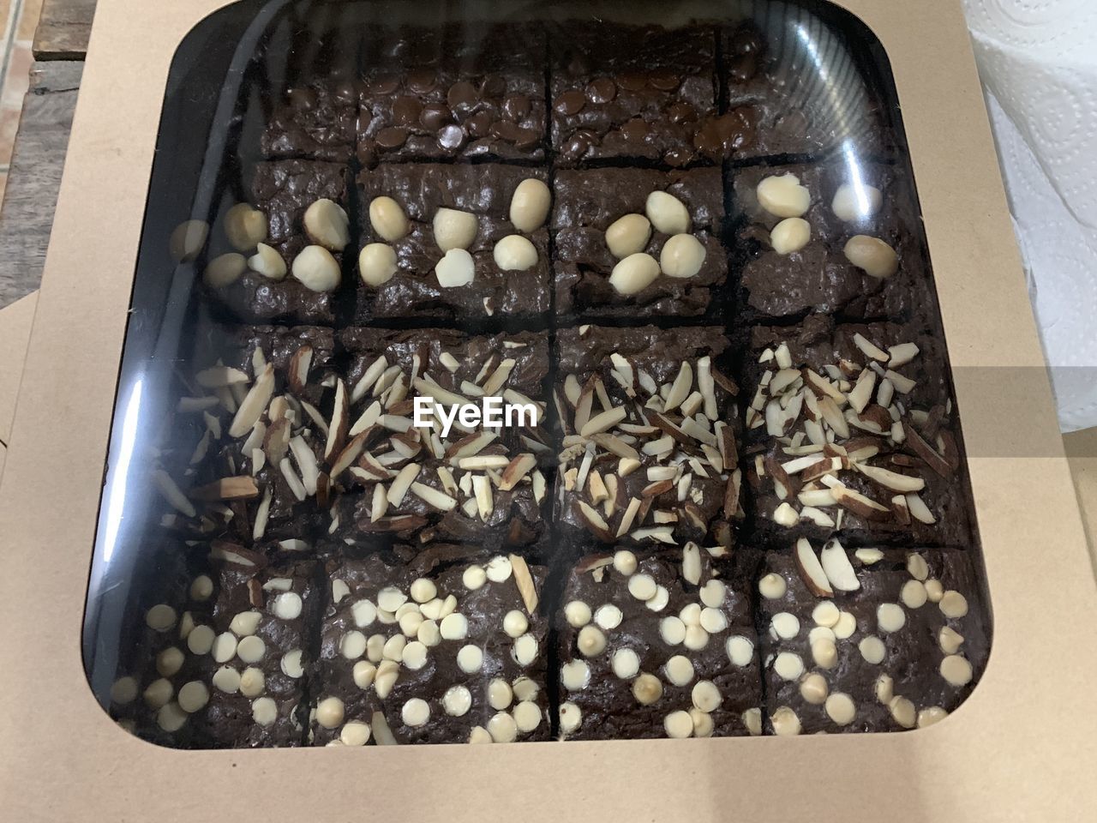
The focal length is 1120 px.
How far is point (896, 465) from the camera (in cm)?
29.1
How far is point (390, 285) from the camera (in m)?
0.310
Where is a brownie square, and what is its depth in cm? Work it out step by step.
Location: (434, 651)
Opposite edges: (317, 667), (545, 637)
Apparent size = √((545 - 317)² + (667 - 637)²) = 230 px
Actual size ≈ 5.7 cm
Depth = focal length · actual size / apparent size = 1120 · 5.7 / 230 = 27.8 cm
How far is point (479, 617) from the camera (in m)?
0.279
